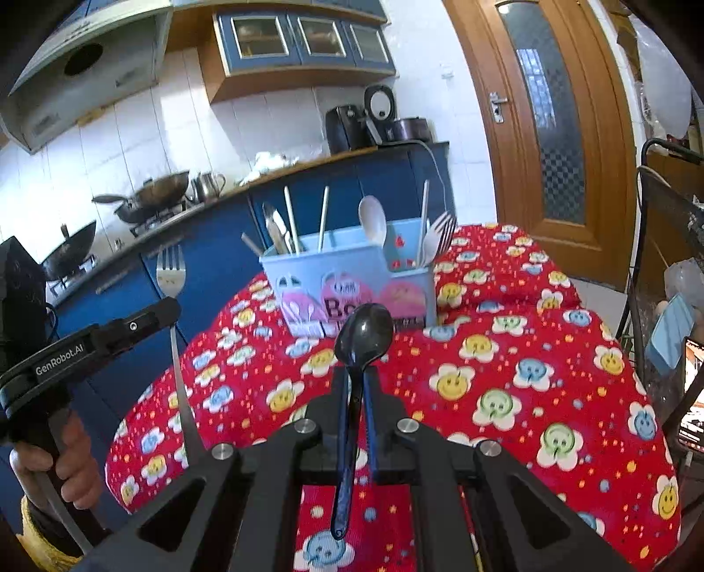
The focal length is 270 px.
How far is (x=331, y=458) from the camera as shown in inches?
2.69

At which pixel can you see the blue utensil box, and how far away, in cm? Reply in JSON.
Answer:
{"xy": [348, 277], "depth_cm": 27.4}

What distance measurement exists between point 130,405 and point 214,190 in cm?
92.6

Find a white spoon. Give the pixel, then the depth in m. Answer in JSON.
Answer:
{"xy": [373, 218], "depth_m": 0.289}

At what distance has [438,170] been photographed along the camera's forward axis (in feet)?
4.460

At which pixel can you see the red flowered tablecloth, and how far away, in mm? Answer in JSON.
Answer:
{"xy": [506, 387], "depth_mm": 187}

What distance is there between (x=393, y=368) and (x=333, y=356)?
70mm

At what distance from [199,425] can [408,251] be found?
308 millimetres

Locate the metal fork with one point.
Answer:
(172, 273)

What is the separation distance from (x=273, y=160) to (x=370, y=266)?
0.815 m

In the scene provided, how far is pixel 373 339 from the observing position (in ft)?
0.400

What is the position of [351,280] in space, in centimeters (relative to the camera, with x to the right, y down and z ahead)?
(-0.2, -2.6, 27.4)

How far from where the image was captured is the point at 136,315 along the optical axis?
5.13 inches

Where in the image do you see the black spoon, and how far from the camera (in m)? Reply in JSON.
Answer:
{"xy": [363, 335], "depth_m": 0.123}

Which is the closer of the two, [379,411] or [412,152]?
[379,411]

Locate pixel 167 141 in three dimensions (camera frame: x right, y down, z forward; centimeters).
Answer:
(-85.3, -75.6, 85.1)

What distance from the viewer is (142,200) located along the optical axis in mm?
627

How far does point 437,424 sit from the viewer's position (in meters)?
0.181

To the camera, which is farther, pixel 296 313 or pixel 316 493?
pixel 296 313

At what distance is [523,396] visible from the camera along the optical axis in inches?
6.86

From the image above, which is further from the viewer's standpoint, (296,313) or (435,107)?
(435,107)

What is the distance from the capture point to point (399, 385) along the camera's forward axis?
0.742ft
